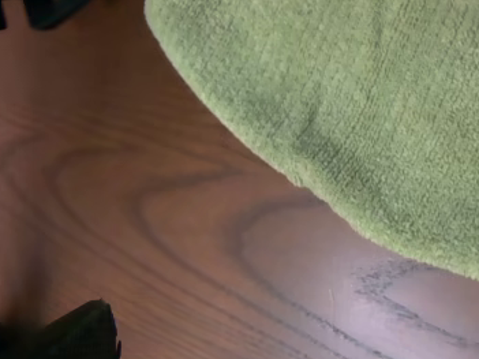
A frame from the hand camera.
lateral correction for the cloth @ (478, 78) - 7.7 cm to the right
the cloth distance from viewpoint - 19.6 cm
